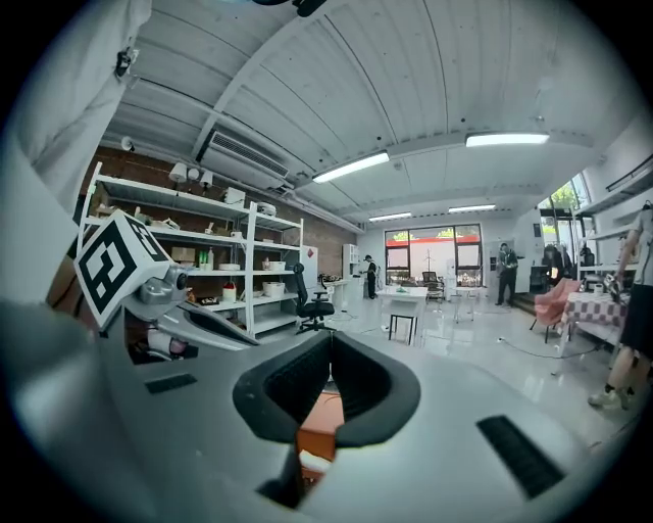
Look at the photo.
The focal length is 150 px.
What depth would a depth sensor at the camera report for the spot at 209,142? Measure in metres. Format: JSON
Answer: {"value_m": 1.3}
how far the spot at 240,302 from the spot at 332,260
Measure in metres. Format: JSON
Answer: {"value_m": 3.2}
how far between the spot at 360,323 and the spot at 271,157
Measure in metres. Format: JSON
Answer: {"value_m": 3.4}
